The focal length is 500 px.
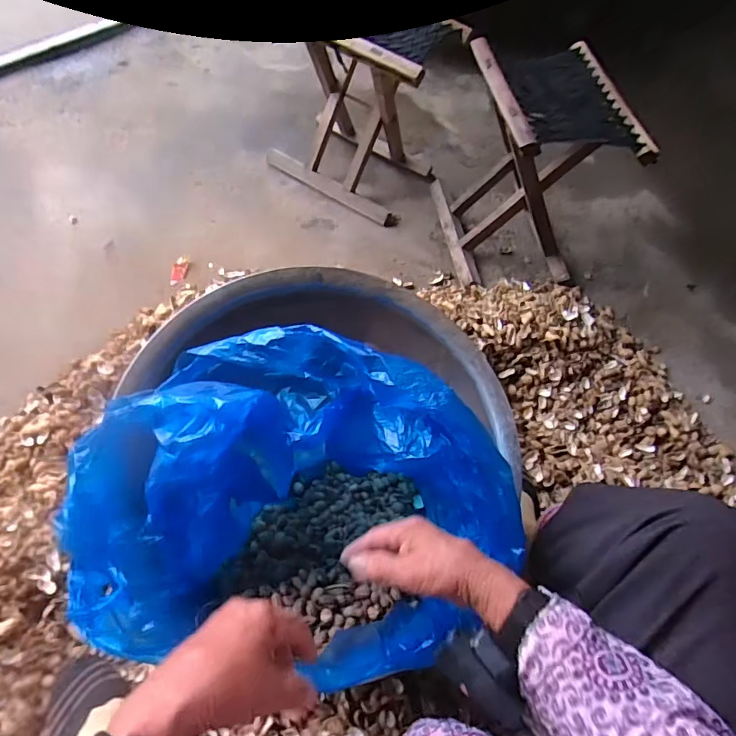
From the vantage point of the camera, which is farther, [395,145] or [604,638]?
[395,145]

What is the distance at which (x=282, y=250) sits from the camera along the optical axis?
0.989m

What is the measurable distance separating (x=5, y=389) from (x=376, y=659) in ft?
2.352

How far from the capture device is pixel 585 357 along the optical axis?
843 mm

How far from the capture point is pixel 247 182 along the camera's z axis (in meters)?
1.062

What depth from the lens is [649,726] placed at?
1.003 feet

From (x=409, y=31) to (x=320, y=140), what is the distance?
270mm

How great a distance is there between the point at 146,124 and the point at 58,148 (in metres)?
0.187

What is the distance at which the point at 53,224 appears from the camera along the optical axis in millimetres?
945

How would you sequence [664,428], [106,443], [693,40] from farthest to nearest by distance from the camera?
[693,40] > [664,428] > [106,443]

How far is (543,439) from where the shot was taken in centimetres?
80.5

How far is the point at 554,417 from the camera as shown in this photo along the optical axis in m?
0.817

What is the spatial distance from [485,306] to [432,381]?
45.8 centimetres

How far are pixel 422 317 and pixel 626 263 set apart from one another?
0.648 m

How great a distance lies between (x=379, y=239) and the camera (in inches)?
41.14

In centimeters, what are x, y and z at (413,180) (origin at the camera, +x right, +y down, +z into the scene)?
(10.3, -42.6, 113.1)

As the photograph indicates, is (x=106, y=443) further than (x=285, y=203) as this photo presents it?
No

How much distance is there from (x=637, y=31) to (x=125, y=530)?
1952 millimetres

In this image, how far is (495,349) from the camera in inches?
32.37

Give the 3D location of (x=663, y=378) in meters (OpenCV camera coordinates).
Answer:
(0.521, 0.018, 0.878)

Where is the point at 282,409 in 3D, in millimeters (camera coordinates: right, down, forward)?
(-89, 43, 514)

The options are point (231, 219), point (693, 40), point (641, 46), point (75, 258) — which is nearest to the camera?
point (75, 258)

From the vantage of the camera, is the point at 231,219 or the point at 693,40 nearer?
the point at 231,219
